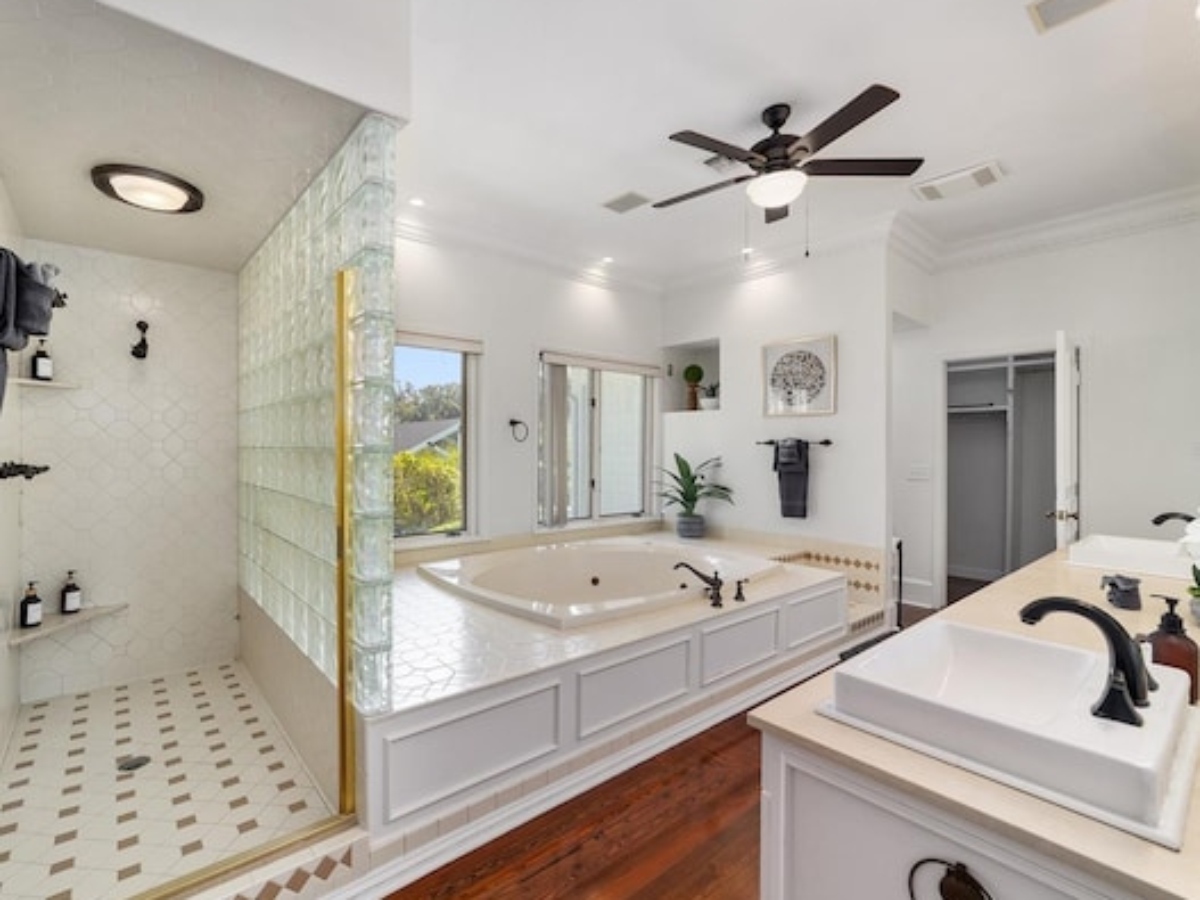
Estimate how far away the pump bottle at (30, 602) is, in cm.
256.6
